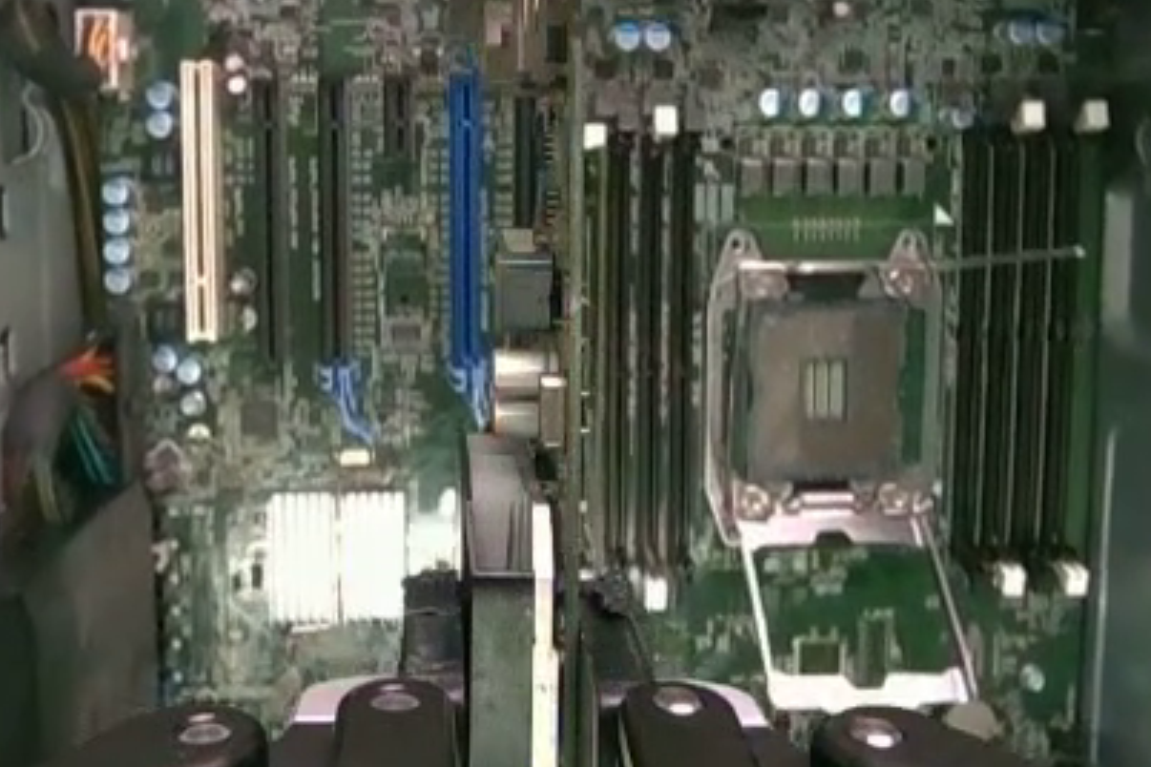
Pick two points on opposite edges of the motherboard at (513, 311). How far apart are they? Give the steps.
Actual span ≈ 31.3 cm
Edge pixels: (124, 311), (1095, 311)
Span in the image = 1095 − 124 = 971 px
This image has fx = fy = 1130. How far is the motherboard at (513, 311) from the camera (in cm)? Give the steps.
Distance = focal length × actual span ÷ span in the image = 1130 × 31.3 ÷ 971 = 36.4 cm
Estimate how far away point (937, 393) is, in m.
0.36
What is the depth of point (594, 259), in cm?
35.9
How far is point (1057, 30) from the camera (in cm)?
35.3
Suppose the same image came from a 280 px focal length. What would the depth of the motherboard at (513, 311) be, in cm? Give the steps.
Distance = focal length × actual span ÷ span in the image = 280 × 31.3 ÷ 971 = 9.0 cm
